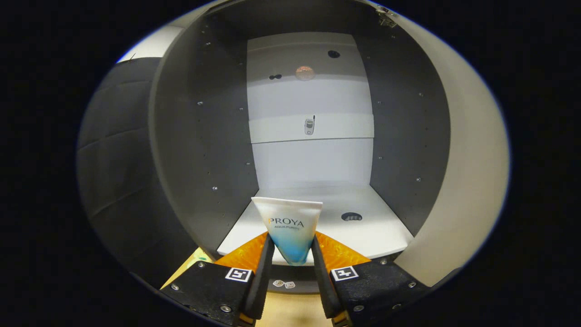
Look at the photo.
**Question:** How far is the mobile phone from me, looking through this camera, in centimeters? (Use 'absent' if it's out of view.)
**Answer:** 38.6 centimetres

